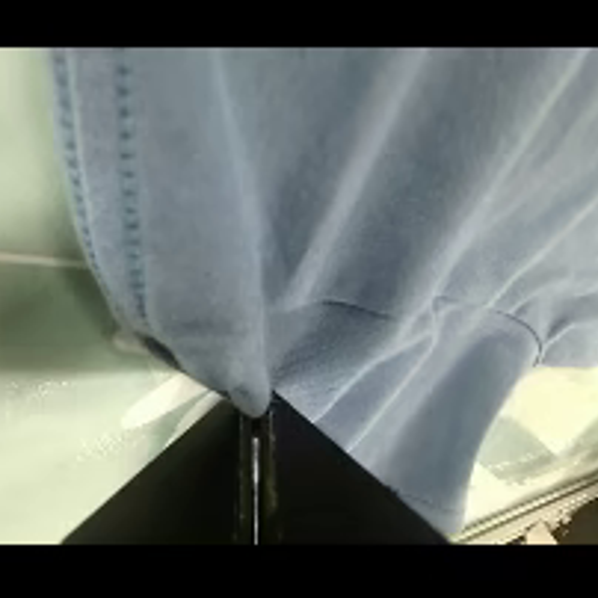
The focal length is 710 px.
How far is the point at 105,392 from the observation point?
0.152 metres

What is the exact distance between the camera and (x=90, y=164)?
0.111 metres

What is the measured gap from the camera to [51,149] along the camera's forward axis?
0.352 feet

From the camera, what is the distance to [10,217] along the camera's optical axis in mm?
111

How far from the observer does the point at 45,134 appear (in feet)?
0.345

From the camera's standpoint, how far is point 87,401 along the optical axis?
0.496 feet

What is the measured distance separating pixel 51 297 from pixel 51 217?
0.018 metres

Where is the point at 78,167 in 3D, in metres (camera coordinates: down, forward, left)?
(-0.021, 0.111, 0.035)

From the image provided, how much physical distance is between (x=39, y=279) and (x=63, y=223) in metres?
0.012

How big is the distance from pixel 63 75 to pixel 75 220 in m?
0.026

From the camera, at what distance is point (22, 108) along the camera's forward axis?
10.0 centimetres

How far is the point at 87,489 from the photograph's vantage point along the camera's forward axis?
0.573ft

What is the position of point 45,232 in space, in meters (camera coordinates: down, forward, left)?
(-0.011, 0.116, 0.042)

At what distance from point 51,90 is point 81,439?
87 mm

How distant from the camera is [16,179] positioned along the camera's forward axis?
107 mm

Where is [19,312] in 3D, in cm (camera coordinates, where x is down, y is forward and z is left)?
(0.2, 12.4, 5.0)
